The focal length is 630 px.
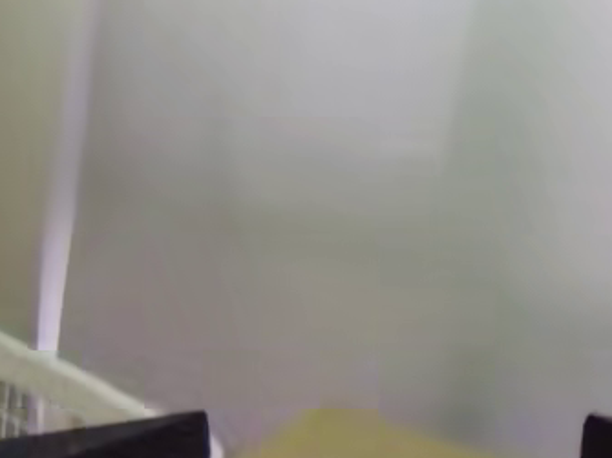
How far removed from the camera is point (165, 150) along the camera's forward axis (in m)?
0.739

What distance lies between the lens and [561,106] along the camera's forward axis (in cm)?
57.8

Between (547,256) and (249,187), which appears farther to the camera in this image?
(249,187)

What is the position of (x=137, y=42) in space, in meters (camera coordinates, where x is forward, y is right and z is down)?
(0.746, -0.213, -0.232)

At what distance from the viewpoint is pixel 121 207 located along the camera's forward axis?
77.0 centimetres

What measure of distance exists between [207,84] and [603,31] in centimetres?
43.6

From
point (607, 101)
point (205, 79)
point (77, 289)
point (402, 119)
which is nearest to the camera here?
point (607, 101)

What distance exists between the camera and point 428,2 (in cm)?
61.6

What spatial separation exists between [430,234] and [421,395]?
0.571ft

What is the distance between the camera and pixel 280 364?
0.705m

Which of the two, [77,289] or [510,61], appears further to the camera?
[77,289]

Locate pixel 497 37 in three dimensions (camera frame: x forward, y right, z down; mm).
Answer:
(594, 188, -196)

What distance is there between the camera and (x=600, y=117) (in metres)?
0.564

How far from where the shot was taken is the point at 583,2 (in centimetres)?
55.9

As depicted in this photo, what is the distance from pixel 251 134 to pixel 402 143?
0.561ft

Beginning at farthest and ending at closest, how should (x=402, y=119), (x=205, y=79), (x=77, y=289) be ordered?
1. (x=77, y=289)
2. (x=205, y=79)
3. (x=402, y=119)

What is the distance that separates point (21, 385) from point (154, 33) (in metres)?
0.435

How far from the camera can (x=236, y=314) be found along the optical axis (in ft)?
2.360

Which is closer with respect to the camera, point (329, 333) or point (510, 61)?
point (510, 61)

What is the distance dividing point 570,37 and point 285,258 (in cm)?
38.1

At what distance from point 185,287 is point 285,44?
30.3 centimetres

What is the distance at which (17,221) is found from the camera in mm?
842

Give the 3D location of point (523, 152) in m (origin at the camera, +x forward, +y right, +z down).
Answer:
(0.596, 0.213, -0.078)
